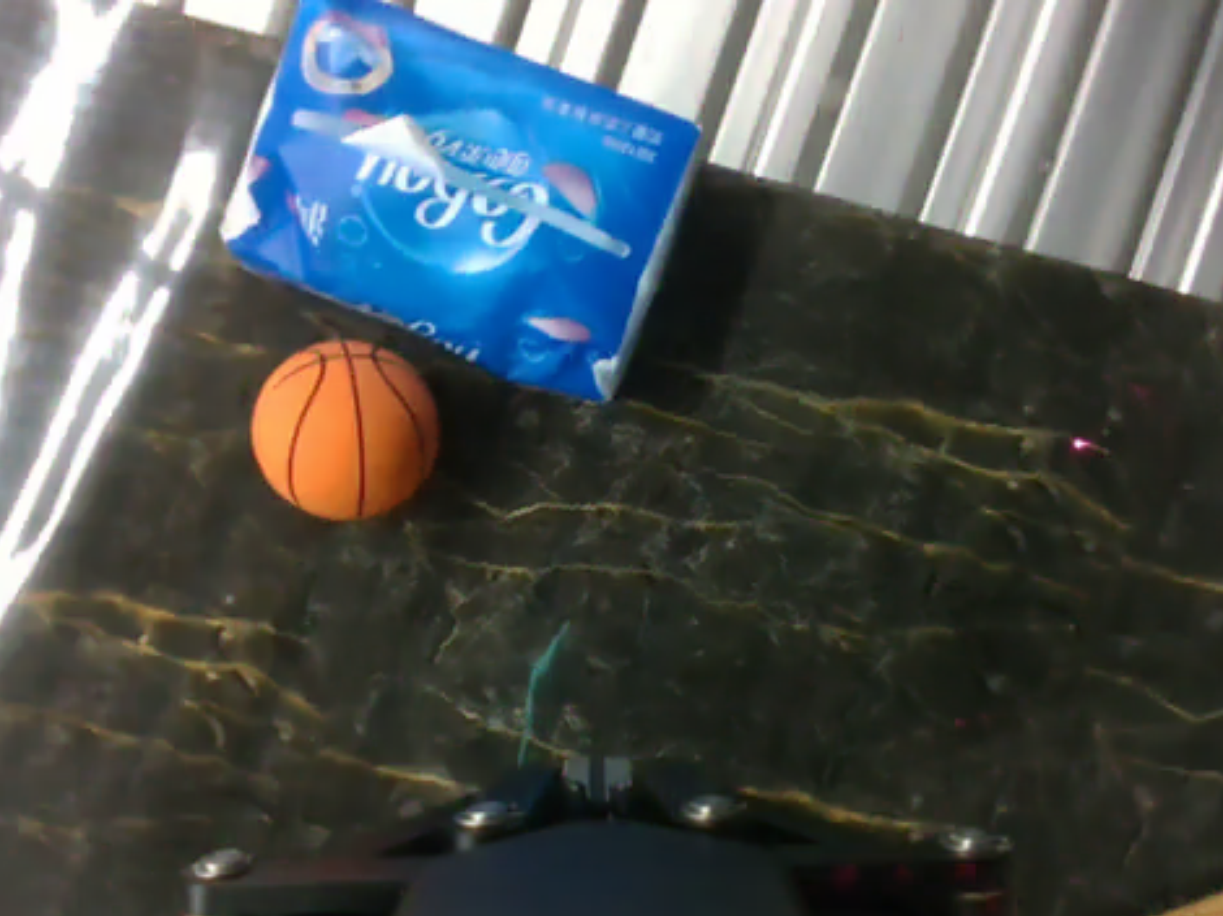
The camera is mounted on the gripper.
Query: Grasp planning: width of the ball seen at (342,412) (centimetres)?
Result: 5.7 centimetres
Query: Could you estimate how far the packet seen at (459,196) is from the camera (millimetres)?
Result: 370 millimetres
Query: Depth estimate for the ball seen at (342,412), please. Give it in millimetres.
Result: 368 millimetres
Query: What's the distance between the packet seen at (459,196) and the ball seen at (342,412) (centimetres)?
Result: 7.7 centimetres
